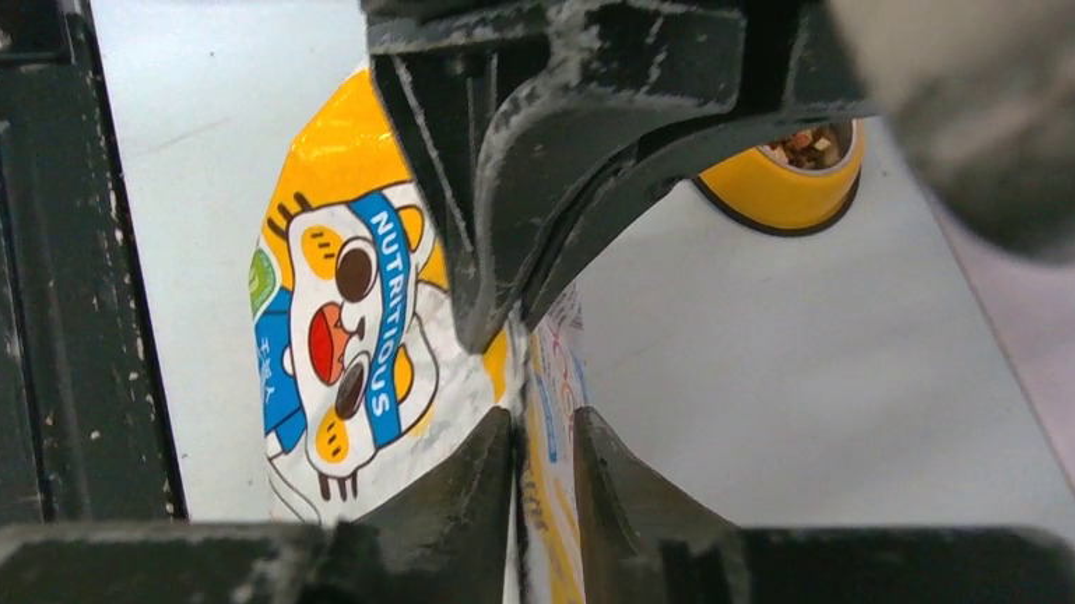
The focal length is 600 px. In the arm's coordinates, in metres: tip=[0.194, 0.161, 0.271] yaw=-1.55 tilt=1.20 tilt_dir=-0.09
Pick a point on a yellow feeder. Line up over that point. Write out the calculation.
Yellow feeder: at (780, 199)
Where the gripper would land: (439, 481)
Offset right in the picture: about 0.281 m
Offset up in the picture: about 0.241 m
Picture right, in the arm's axes = (cos(yaw), sin(yaw)) = (cos(-1.55), sin(-1.55)) = (0.021, -1.000)
Picture up, in the arm's axes = (-sin(yaw), cos(yaw)) = (1.000, 0.021)
Move = offset right * picture right + offset up * picture up = 0.281 * (0.021, -1.000) + 0.241 * (1.000, 0.021) = (0.247, -0.276) m
New position = tip + move = (0.194, 0.161) + (0.247, -0.276) = (0.441, -0.115) m
Distance to move = sqrt(0.247^2 + (-0.276)^2) = 0.370 m
Lined up already (within 0.02 m)? 0.370 >= 0.02, so no
